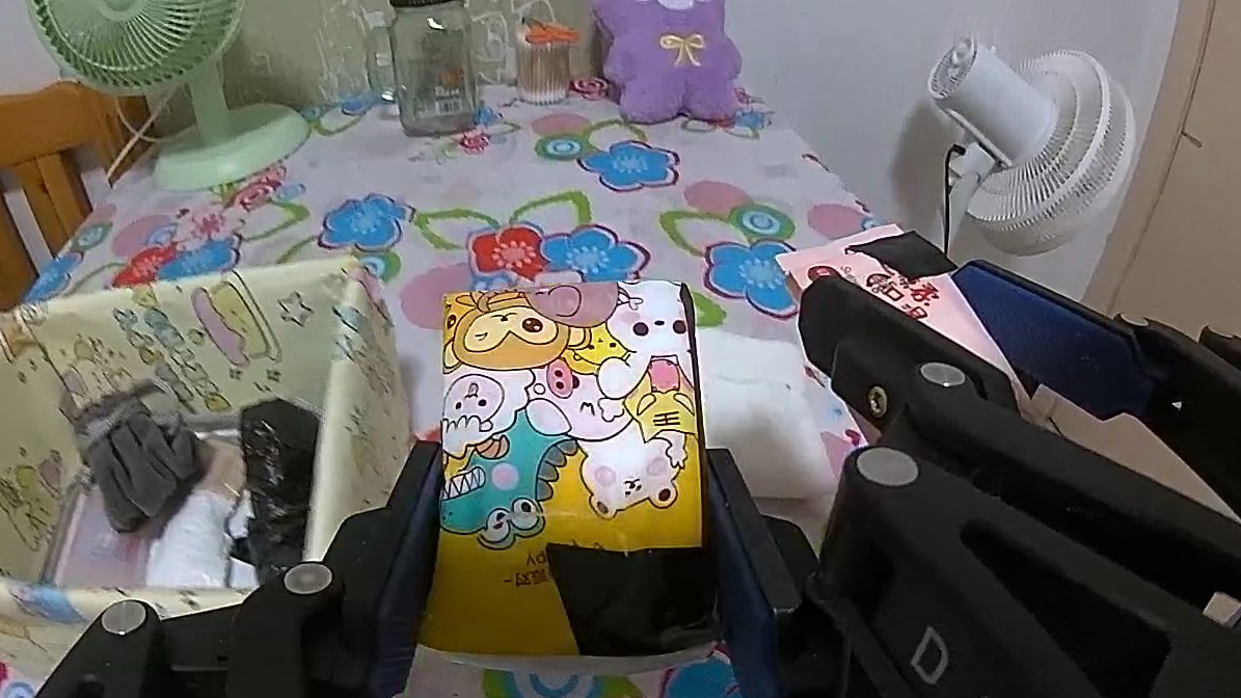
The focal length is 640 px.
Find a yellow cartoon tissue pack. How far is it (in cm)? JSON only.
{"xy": [570, 452], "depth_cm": 10.4}
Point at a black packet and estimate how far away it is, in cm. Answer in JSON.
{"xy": [275, 483], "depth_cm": 22.6}
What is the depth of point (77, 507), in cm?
24.1
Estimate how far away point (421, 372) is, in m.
0.336
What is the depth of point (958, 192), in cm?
69.1
